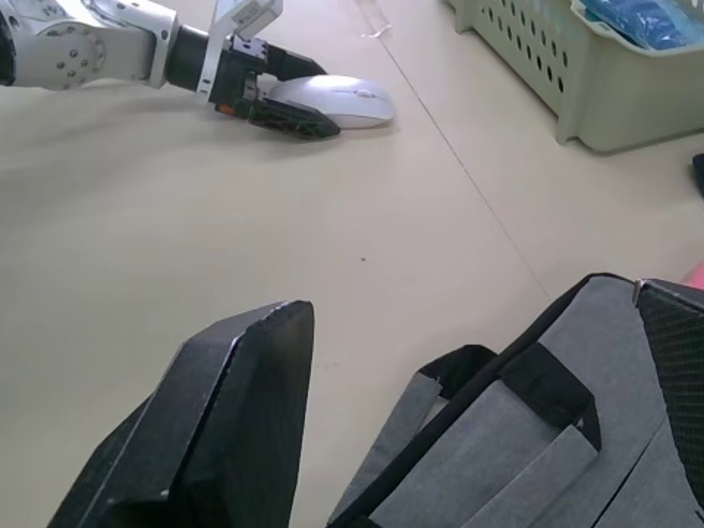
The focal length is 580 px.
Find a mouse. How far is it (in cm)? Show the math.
Location: (352, 101)
Edges: (272, 90), (394, 110)
Size in pixels = √((394 - 272)² + (110 - 90)²) = 124 px
Real size ≈ 10.4 cm
Distance = focal length · real size / size in pixels = 580 · 10.4 / 124 = 48.6 cm
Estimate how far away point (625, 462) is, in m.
0.285
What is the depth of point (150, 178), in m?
0.424
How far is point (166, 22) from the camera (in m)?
0.420
